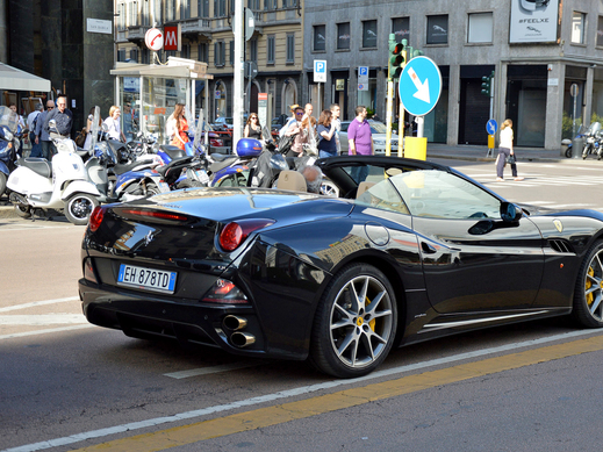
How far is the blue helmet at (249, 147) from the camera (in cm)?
1279.7
